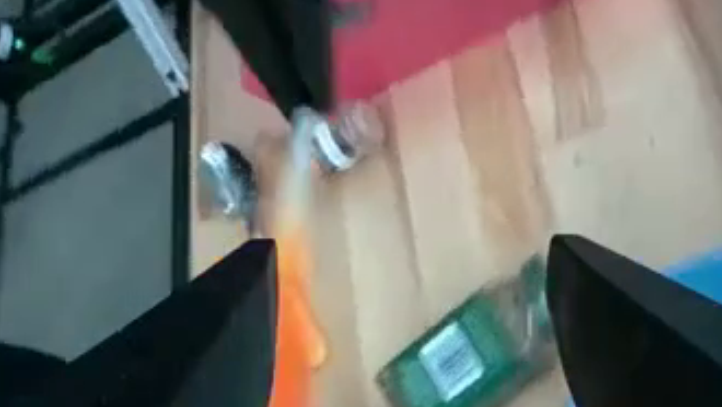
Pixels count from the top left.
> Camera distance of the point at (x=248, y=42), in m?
0.179 m.
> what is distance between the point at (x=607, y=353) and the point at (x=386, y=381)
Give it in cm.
29.1 cm.
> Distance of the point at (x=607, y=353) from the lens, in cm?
8.8 cm.
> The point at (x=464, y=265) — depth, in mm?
412 mm.
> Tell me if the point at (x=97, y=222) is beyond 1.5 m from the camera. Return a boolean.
True
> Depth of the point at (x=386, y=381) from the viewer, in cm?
37.0 cm.
